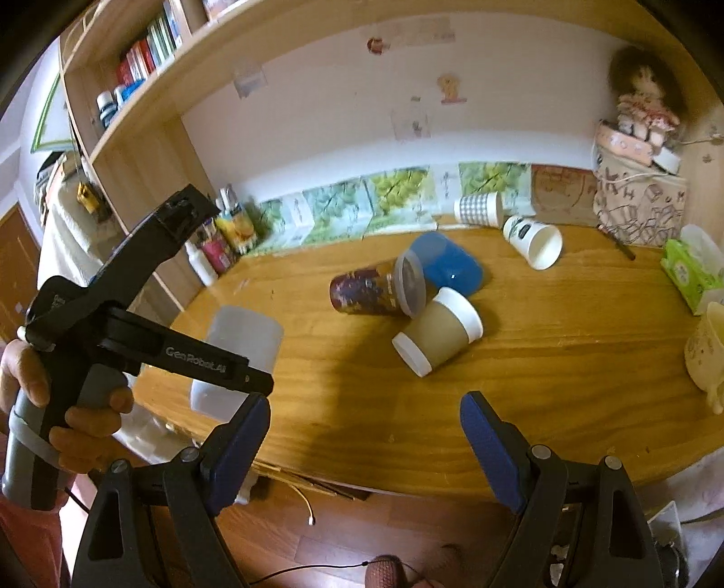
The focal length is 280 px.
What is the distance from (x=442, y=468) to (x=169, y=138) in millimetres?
859

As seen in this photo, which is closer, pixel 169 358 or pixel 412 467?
pixel 169 358

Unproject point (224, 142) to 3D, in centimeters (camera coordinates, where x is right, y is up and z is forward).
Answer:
(-35.6, 44.6, 53.0)

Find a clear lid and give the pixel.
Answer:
(410, 284)

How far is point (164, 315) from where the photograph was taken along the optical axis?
0.60m

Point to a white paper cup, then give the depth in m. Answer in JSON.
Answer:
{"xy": [534, 242], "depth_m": 0.341}

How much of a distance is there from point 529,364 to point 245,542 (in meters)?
1.18

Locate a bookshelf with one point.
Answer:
(150, 45)

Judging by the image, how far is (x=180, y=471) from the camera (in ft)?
0.20

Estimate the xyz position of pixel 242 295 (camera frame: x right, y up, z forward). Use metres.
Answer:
(-0.259, 0.051, 0.541)

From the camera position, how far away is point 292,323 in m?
0.43

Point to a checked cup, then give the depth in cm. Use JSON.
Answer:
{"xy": [480, 208], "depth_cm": 44.0}

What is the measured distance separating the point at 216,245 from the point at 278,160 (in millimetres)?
257

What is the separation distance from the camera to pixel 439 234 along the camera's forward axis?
0.39 m

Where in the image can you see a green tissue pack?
[688, 276]

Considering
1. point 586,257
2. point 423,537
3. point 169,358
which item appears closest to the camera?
point 169,358

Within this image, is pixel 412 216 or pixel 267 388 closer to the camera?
pixel 267 388

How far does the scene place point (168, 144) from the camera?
18.19 inches

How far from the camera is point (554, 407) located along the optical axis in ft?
0.76

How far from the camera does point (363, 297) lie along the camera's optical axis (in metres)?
0.35

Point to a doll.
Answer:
(645, 104)

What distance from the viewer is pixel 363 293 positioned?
0.35m

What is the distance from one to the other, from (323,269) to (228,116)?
0.47 m
